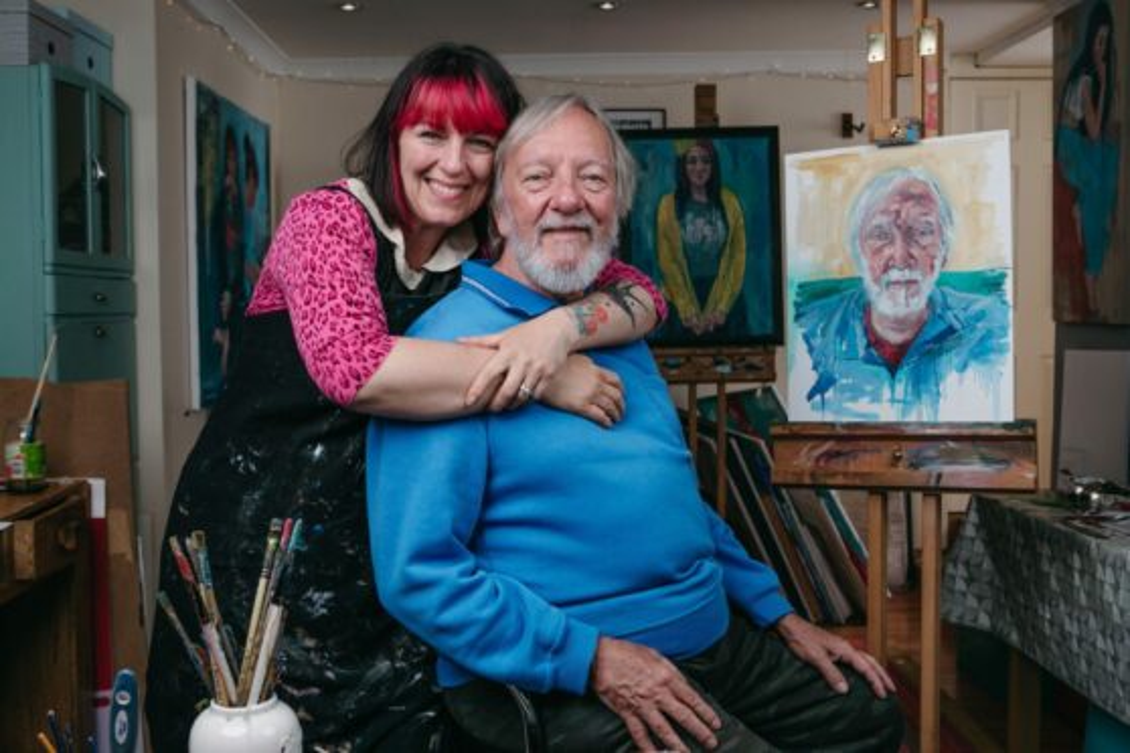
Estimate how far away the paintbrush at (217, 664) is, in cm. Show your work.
Edge pixels: (210, 622), (229, 706)
Actual size across the view ≈ 7.9 cm
Size in the image = √((229 − 210)² + (706 − 622)²) = 86 px
Focal length ≈ 1220 px
Depth = focal length × actual size ÷ size in the image = 1220 × 7.9 ÷ 86 = 112.1 cm
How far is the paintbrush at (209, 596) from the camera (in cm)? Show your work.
Edge pixels: (194, 531), (236, 679)
Actual size across the view ≈ 14.6 cm
Size in the image = √((236 − 194)² + (679 − 531)²) = 154 px
Depth = focal length × actual size ÷ size in the image = 1220 × 14.6 ÷ 154 = 115.7 cm
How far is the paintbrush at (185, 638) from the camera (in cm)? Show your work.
Edge pixels: (160, 591), (214, 687)
Actual size across the view ≈ 10.5 cm
Size in the image = √((214 − 160)² + (687 − 591)²) = 110 px
Depth = focal length × actual size ÷ size in the image = 1220 × 10.5 ÷ 110 = 116.5 cm
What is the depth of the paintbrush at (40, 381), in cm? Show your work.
Edge pixels: (52, 331), (25, 443)
Actual size across the view ≈ 25.2 cm
Size in the image = √((52 − 25)² + (443 − 331)²) = 115 px
Depth = focal length × actual size ÷ size in the image = 1220 × 25.2 ÷ 115 = 267.3 cm
